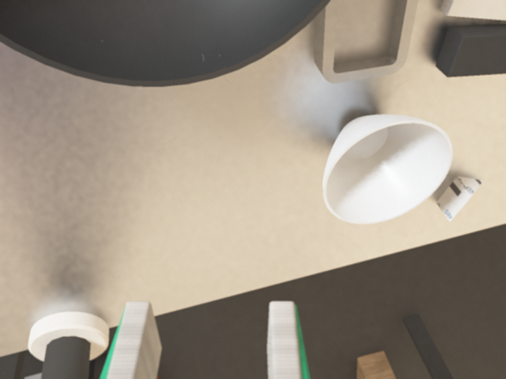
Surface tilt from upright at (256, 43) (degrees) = 12
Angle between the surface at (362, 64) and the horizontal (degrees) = 90
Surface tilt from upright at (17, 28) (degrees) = 18
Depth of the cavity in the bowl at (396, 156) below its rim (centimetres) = 5.6
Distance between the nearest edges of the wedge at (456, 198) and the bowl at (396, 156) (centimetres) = 9.5
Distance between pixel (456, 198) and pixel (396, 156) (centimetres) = 11.9
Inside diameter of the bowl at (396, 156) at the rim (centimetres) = 11.0
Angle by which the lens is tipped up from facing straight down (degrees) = 44
